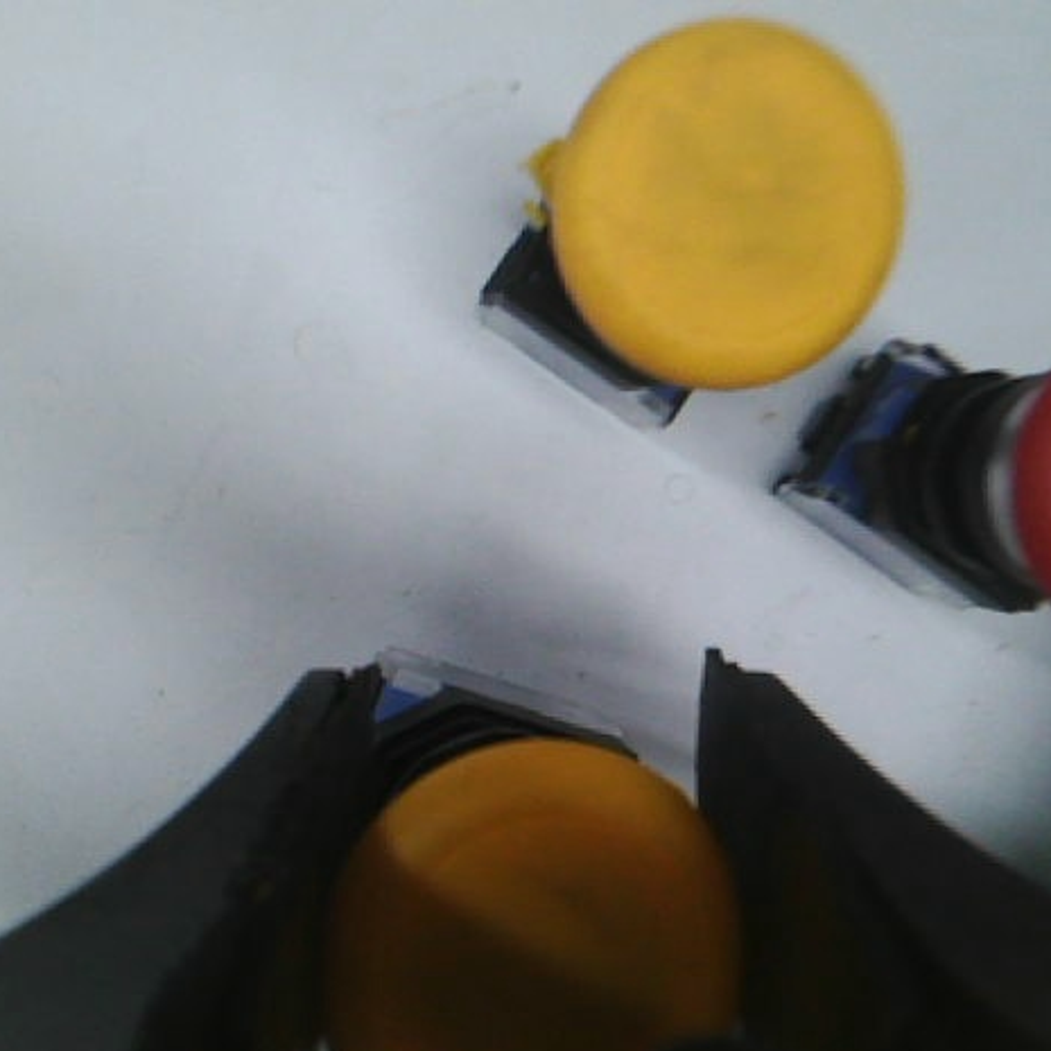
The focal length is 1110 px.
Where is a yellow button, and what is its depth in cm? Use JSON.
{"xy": [726, 193], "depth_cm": 11.6}
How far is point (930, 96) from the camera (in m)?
0.199
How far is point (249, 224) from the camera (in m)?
0.183
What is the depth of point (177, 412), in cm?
18.3
